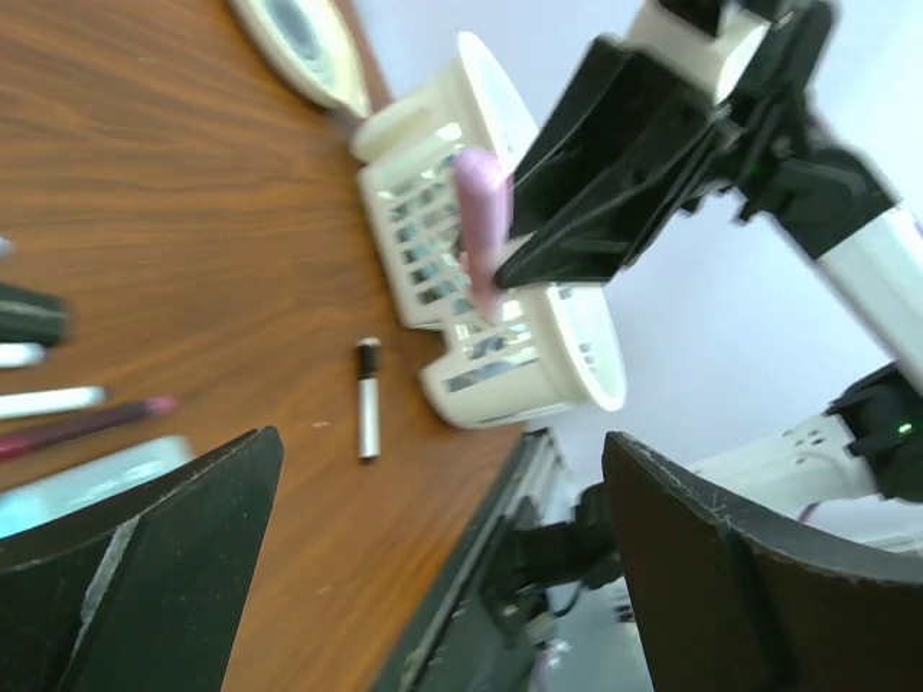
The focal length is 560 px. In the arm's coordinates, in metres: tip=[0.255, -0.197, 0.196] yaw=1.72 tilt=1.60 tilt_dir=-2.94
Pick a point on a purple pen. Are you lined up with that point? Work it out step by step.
Purple pen: at (482, 180)
Spot straight below the gripper: (33, 593)
Offset right in the picture ≈ -0.009 m, ignoring height (the point only appears right of the landing spot because of the viewpoint)
Offset up in the picture ≈ 0.107 m
Picture right, in the arm's axes = (cos(yaw), sin(yaw)) = (cos(1.72), sin(1.72)) = (-0.149, 0.989)
Picture up, in the arm's axes = (-sin(yaw), cos(yaw)) = (-0.989, -0.149)
Move = offset right × picture right + offset up × picture up = -0.009 × (-0.149, 0.989) + 0.107 × (-0.989, -0.149) = (-0.104, -0.025) m
New position = tip + move = (0.255, -0.197) + (-0.104, -0.025) = (0.151, -0.222) m
Distance to move = √((-0.104)² + (-0.025)²) = 0.107 m
Lined up (within 0.02 m)? 0.107 ≥ 0.02, so no
